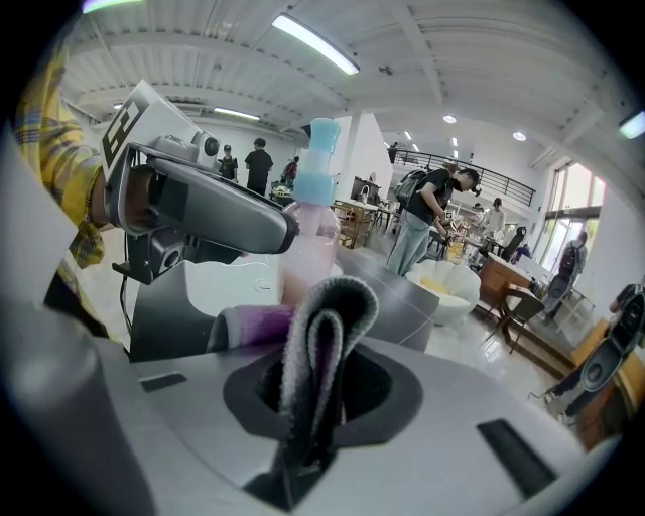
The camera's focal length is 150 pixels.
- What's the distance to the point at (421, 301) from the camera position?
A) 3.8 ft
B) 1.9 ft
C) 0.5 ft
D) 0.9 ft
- D)
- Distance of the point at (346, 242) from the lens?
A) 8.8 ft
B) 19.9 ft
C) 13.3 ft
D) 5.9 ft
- A)
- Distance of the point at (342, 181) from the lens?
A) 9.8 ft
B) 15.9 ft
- A)
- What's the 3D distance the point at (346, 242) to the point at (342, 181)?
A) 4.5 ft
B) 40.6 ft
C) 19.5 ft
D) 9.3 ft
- A)
